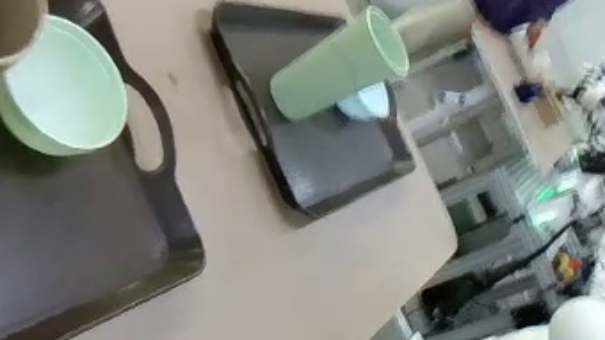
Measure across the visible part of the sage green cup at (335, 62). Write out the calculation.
Real span: about 17.3 cm
Edge pixels: (271, 89), (400, 36)
Apparent span = sqrt((400 - 271)^2 + (89 - 36)^2) = 139 px
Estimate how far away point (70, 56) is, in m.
0.47
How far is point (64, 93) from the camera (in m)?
0.48
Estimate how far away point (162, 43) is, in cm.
65.7
